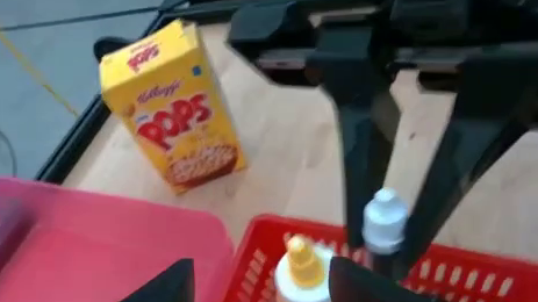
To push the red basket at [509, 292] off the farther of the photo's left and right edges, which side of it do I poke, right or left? right
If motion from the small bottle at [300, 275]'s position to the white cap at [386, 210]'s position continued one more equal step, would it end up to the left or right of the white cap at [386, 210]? right
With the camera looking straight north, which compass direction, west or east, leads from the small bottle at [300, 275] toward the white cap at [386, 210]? east
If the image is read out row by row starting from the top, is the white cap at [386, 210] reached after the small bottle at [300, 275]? no
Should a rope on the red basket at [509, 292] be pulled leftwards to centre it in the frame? yes
